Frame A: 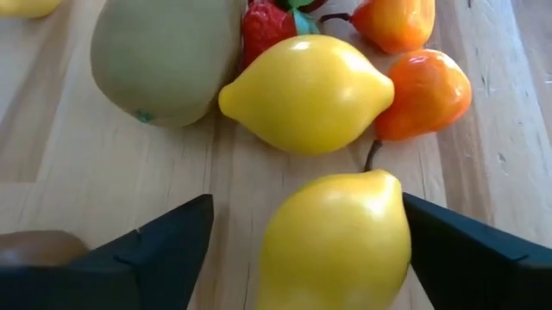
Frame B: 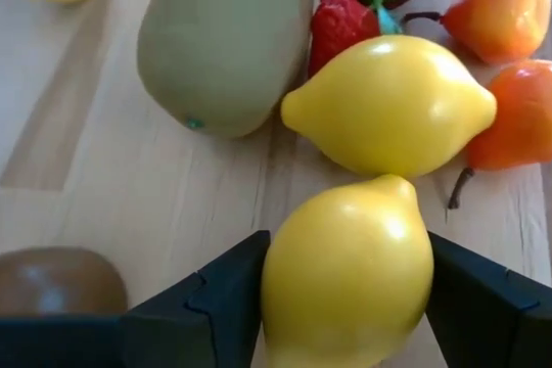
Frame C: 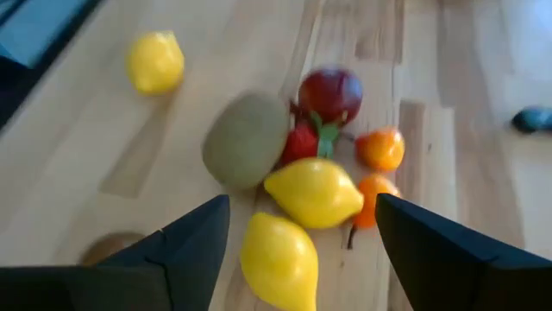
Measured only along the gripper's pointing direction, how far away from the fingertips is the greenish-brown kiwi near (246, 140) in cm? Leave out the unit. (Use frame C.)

7.1

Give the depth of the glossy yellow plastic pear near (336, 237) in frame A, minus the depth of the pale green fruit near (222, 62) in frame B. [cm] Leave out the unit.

-2.7

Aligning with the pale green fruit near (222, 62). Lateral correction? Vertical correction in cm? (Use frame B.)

3.7 to the left, then 5.5 up

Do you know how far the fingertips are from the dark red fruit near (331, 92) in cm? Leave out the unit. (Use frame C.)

10.4

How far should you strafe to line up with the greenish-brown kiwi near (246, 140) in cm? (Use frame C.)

3.3 to the left

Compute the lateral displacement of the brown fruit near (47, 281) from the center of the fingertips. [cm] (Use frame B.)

8.9 to the left

